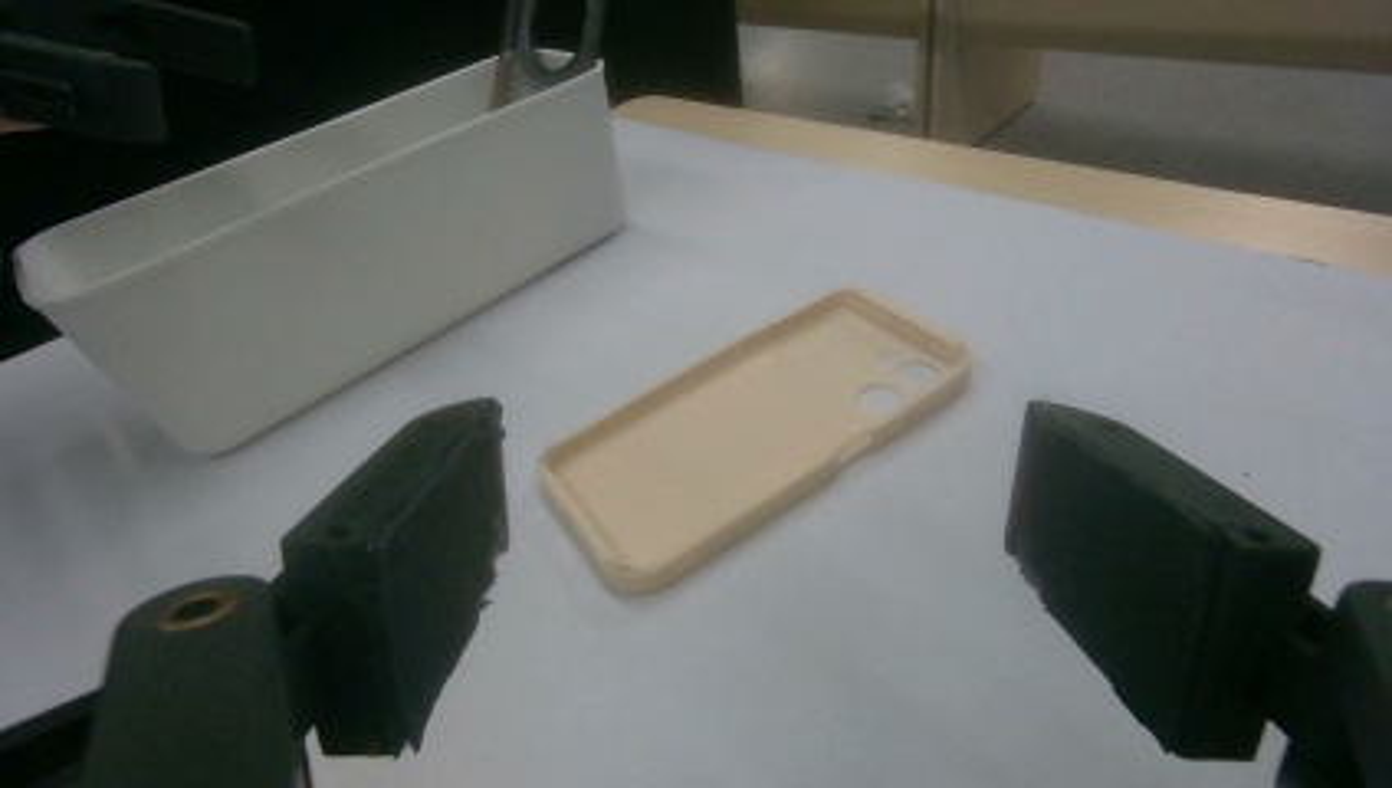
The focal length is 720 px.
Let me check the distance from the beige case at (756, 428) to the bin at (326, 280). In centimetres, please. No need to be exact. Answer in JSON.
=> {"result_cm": 21}
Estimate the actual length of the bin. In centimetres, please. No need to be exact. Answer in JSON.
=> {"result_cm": 26}
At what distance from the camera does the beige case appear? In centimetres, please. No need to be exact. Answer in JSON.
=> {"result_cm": 29}
